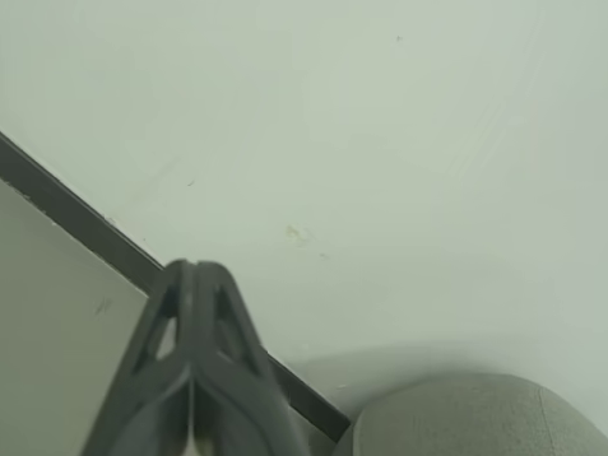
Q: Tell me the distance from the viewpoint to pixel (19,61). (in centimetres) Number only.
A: 56.9
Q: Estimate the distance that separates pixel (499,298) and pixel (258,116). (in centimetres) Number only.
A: 33.5
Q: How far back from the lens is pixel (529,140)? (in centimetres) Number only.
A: 61.1
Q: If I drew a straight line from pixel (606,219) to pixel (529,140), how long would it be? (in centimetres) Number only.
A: 12.1
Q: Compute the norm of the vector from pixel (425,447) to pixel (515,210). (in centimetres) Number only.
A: 26.7
